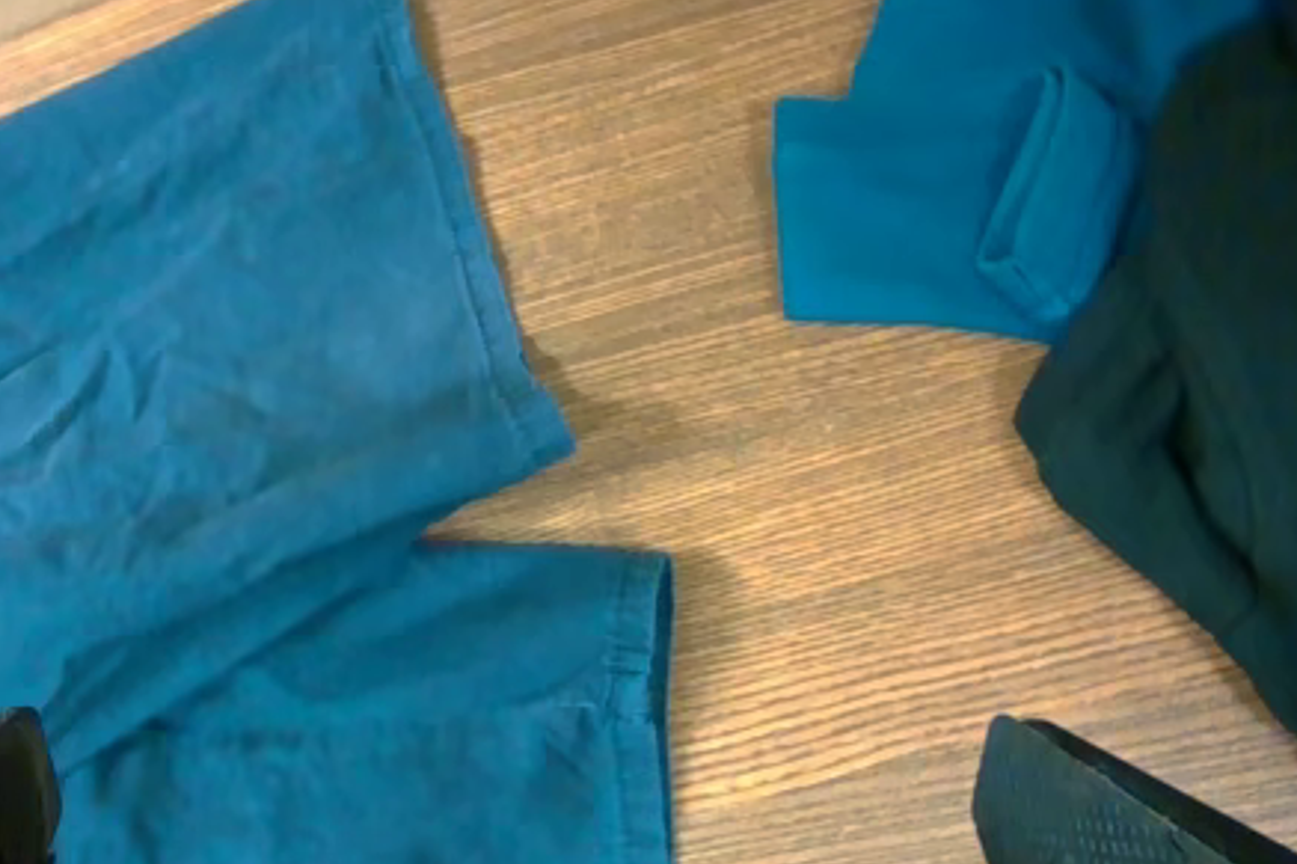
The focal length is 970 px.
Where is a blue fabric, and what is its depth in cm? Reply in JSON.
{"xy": [957, 170], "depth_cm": 30.4}
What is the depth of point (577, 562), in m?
0.297
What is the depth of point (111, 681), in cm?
30.1
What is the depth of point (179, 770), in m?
0.300
